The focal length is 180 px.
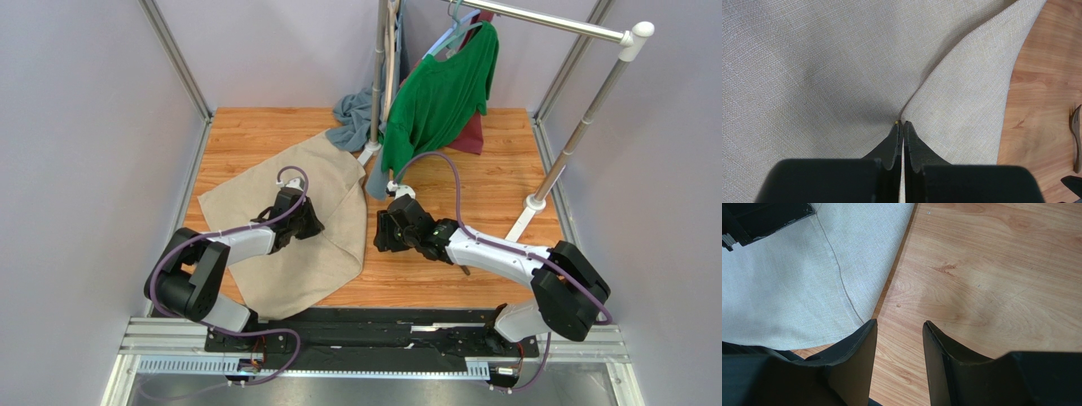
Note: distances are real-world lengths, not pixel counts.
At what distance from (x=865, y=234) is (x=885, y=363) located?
16.3cm

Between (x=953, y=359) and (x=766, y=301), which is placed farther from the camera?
(x=766, y=301)

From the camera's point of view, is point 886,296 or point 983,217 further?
point 886,296

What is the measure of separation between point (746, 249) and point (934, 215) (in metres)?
0.30

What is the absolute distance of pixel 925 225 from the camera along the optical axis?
0.19m

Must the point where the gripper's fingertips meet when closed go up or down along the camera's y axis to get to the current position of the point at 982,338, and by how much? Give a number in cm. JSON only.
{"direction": "down", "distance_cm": 1.9}

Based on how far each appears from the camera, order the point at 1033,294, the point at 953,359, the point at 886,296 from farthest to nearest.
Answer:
the point at 886,296, the point at 1033,294, the point at 953,359

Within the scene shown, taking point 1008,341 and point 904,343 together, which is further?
point 904,343

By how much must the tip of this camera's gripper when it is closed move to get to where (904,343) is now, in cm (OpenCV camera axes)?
(0.7, 3.2, 7.4)

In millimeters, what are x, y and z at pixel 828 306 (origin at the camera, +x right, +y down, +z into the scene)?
(-98, 4, 252)

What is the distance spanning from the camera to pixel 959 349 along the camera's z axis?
8.6cm

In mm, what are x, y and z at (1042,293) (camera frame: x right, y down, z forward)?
(132, -9, 166)

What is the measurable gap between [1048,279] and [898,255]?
0.482ft

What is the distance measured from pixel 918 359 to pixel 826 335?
0.449 ft

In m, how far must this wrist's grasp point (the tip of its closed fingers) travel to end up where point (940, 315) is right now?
0.07

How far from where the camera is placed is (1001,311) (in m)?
0.18

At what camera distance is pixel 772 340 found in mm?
305

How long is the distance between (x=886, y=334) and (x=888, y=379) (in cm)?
6.4

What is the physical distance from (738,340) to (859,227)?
0.32 m

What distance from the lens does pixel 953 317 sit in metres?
0.20

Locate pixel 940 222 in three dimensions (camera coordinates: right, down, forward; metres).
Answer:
(0.041, -0.083, 0.184)

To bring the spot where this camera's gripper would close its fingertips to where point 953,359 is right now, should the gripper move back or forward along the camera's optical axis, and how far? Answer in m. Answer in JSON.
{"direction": "back", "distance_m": 0.080}

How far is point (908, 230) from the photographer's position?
196 millimetres

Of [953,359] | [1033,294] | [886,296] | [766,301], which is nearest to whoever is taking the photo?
[953,359]

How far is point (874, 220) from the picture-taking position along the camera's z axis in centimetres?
20.7

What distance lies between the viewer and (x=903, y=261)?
205 mm

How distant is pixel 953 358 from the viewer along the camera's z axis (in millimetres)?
71
